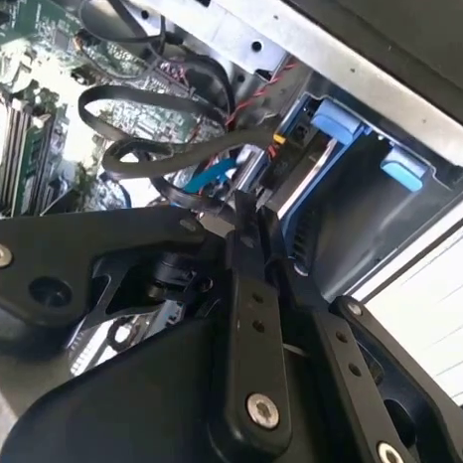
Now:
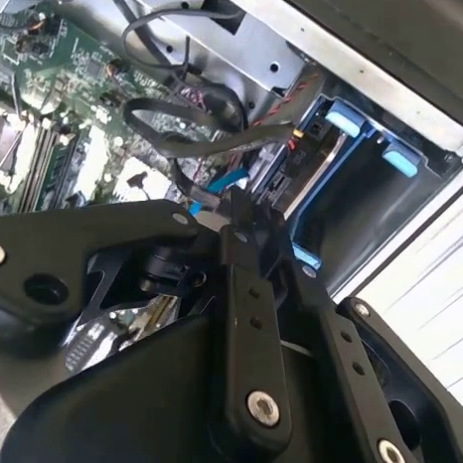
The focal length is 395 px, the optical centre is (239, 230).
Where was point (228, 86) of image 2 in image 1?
[213, 58]
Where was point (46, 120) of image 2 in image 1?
[16, 101]
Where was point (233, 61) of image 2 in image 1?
[209, 38]
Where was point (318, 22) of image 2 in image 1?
[296, 7]
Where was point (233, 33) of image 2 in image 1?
[206, 5]
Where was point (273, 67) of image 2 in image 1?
[256, 45]
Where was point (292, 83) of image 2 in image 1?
[279, 64]
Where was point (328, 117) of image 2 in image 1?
[314, 121]
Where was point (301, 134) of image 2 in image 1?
[283, 140]
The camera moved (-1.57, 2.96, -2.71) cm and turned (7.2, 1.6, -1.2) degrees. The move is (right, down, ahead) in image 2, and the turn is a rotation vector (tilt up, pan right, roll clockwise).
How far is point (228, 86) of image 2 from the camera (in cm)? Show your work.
Same point in image 1: (213, 58)
Lens distortion: small
Corrected for the turn = (213, 58) rotated by (-7.2, -1.6, 1.2) degrees = (206, 113)
Parallax in y = 113 - 86 = 27 px
Pixels from centre = 113 - 230 = -117 px
Depth = (focal length * move down - pixels from centre * move ahead) / parallax = (395 * 2.96 - (-117) * (-2.71)) / 27 = (1169.2 - 317.07) / 27 = 852.13 / 27 = 31.6 cm
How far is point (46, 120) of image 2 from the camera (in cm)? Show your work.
Same point in image 1: (16, 101)
Lens distortion: small
Corrected for the turn = (16, 101) rotated by (-7.2, -1.6, 1.2) degrees = (11, 148)
Parallax in x = 11 - 46 = -35 px
Pixels from centre = 11 - 239 = -228 px
Depth = (focal length * move right - pixels from centre * move ahead) / parallax = (395 * (-1.57) - (-228) * (-2.71)) / (-35) = (-620.15 - 617.88) / (-35) = -1238.03 / (-35) = 35.4 cm
